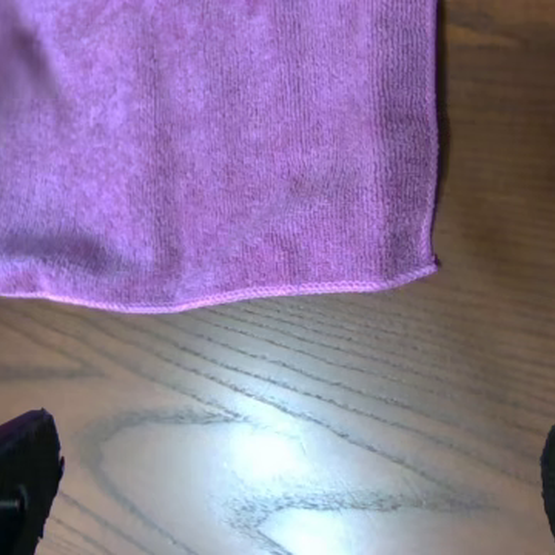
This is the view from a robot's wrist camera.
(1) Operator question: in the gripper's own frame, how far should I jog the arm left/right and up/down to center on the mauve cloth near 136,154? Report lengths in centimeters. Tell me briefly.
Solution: Go 8 cm left and 2 cm up.
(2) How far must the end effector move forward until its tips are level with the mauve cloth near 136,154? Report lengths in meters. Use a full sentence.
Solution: The forward offset of the mauve cloth near 136,154 from the gripper's fingertips along the gripper's axis is 0.18 m.
